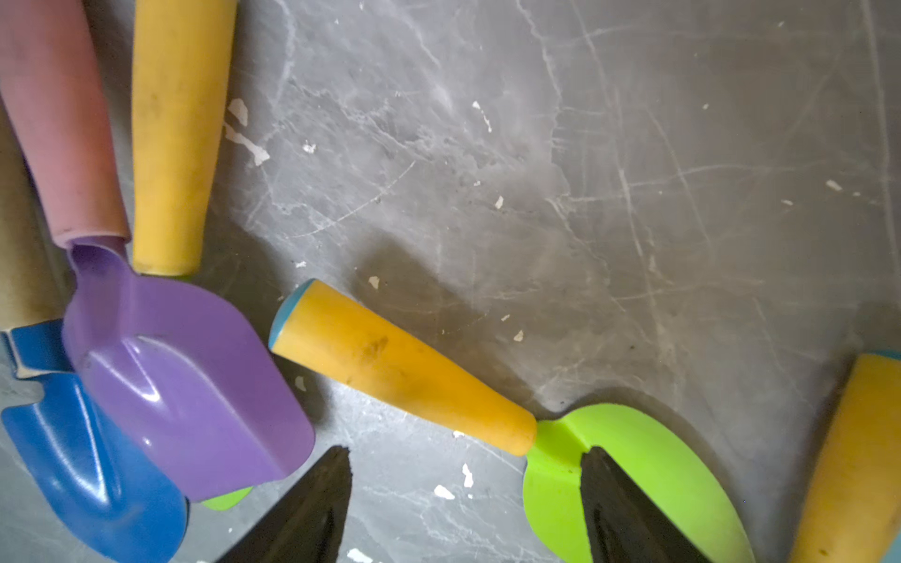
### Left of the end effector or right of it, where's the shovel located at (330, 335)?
Relative to the end effector, the shovel located at (330, 335) falls on the left.

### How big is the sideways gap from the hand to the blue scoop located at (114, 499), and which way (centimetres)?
The arm's lateral step to align the jaws with the blue scoop located at (114, 499) is 16.0 centimetres to the left.

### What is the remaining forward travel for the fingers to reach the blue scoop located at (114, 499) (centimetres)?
Only counting the approach direction, the blue scoop located at (114, 499) is forward of the fingertip plane by 2.5 centimetres.

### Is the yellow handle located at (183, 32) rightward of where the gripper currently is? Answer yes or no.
no

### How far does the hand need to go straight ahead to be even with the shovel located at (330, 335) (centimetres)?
In the pointing direction, the distance still to close between the jaws and the shovel located at (330, 335) is 2.1 centimetres.

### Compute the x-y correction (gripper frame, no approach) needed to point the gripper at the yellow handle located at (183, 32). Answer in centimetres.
To line the gripper up with the yellow handle located at (183, 32) in its own frame, it should move 8.8 centimetres to the left and 10.9 centimetres up.

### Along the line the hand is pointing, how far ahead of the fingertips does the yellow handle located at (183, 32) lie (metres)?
The axial distance from the jaws to the yellow handle located at (183, 32) is 0.058 metres.

